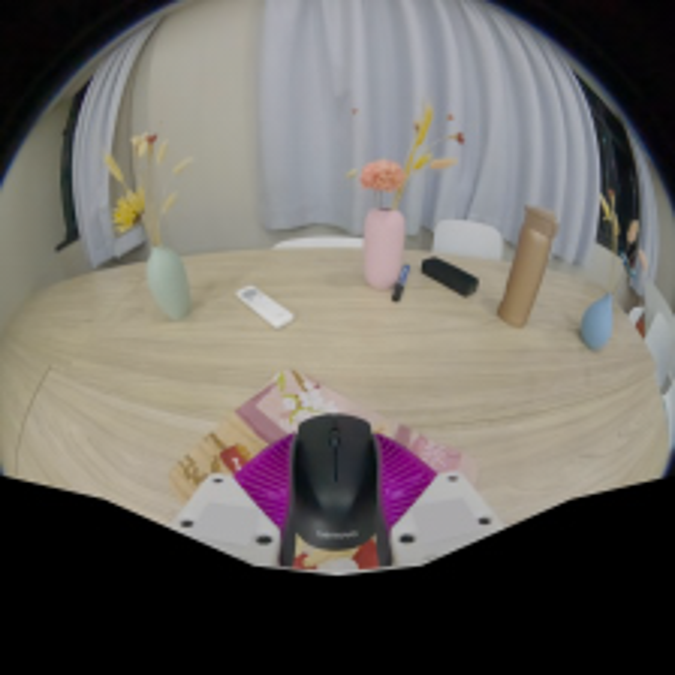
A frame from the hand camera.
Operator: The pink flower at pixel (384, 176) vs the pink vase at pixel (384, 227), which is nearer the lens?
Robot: The pink flower.
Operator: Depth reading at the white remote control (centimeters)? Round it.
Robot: Around 45 cm.
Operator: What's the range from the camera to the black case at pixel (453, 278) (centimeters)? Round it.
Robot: Around 48 cm.
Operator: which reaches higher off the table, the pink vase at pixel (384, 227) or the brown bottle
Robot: The brown bottle.
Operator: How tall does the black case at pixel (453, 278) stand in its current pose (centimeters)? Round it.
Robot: Around 3 cm.
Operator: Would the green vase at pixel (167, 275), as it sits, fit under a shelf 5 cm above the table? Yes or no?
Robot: No.
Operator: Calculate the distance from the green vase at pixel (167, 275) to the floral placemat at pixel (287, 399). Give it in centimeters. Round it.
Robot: Around 28 cm.
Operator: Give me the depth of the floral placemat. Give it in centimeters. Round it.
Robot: Around 29 cm.
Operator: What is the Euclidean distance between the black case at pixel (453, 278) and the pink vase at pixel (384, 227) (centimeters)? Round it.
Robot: Around 18 cm.
